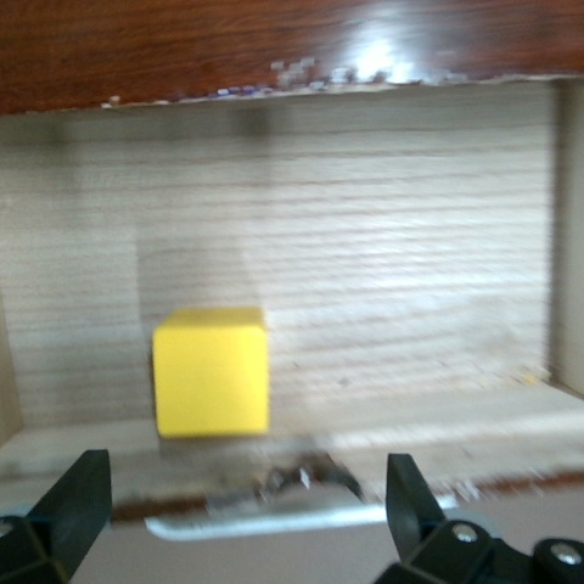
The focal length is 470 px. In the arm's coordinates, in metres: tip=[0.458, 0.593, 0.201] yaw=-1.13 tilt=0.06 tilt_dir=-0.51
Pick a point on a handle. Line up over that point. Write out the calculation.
Handle: at (295, 516)
Where the gripper would land: (253, 417)
Offset right in the picture ≈ 0.018 m
Offset up in the picture ≈ -0.051 m
Picture right, in the arm's axes = (cos(yaw), sin(yaw)) = (cos(-1.13), sin(-1.13)) = (0.427, -0.904)
Picture up, in the arm's axes = (-sin(yaw), cos(yaw)) = (0.904, 0.427)
Move = offset right × picture right + offset up × picture up = 0.018 × (0.427, -0.904) + (-0.051) × (0.904, 0.427) = (-0.038, -0.038) m
Goal = tip + move = (0.458, 0.593) + (-0.038, -0.038) = (0.420, 0.555) m
Length of the move = √((-0.038)² + (-0.038)²) = 0.054 m
Lined up already (within 0.02 m)? 0.054 ≥ 0.02, so no
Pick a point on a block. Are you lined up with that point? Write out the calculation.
Block: at (211, 372)
Where the gripper would land: (253, 417)
Offset right in the picture ≈ -0.018 m
Offset up in the picture ≈ 0.022 m
Picture right, in the arm's axes = (cos(yaw), sin(yaw)) = (cos(-1.13), sin(-1.13)) = (0.427, -0.904)
Picture up, in the arm's axes = (-sin(yaw), cos(yaw)) = (0.904, 0.427)
Move = offset right × picture right + offset up × picture up = -0.018 × (0.427, -0.904) + 0.022 × (0.904, 0.427) = (0.012, 0.026) m
Goal = tip + move = (0.458, 0.593) + (0.012, 0.026) = (0.470, 0.619) m
Length of the move = √(0.012² + 0.026²) = 0.029 m
Lined up (within 0.02 m)? 0.029 ≥ 0.02, so no
